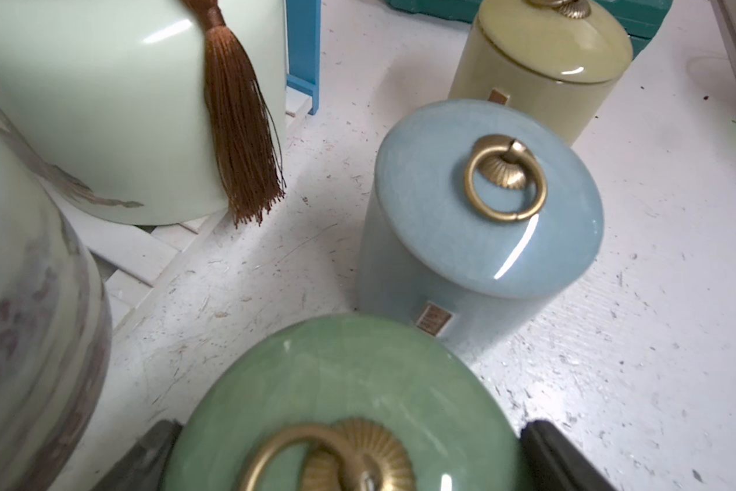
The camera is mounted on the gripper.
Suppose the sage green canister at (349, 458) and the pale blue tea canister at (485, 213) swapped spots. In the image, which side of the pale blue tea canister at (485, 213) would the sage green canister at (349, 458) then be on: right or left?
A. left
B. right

B

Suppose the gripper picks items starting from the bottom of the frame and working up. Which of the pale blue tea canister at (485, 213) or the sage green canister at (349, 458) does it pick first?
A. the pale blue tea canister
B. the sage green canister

B

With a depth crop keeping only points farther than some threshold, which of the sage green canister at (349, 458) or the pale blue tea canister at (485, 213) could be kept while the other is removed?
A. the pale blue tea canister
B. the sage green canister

A

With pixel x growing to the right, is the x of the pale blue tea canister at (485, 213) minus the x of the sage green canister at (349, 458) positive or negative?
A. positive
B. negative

A

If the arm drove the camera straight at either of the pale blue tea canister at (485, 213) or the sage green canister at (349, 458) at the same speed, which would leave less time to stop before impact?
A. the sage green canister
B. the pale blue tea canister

A

